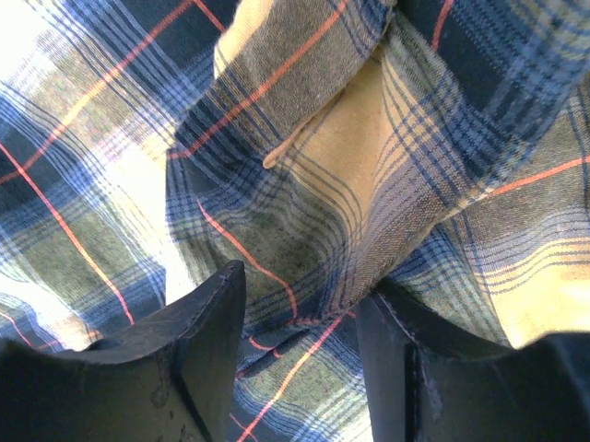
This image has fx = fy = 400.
Let me know the depth of pixel (251, 366). [inches] Return JSON. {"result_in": 7.0}
In this picture, how far from the camera is pixel (357, 215) (inches)? Return JSON. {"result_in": 5.1}
Less than 10 in between the lens and pixel (153, 57)? Return JSON. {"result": true}
Which is nearest the camera out of pixel (194, 351) and pixel (2, 142)? Return JSON. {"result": "pixel (194, 351)"}
Distance between pixel (194, 351) and pixel (357, 215) please
[inches] Return JSON. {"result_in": 2.7}
Which one is less deep in the scene, pixel (214, 303) or pixel (192, 412)? Return JSON. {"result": "pixel (192, 412)"}
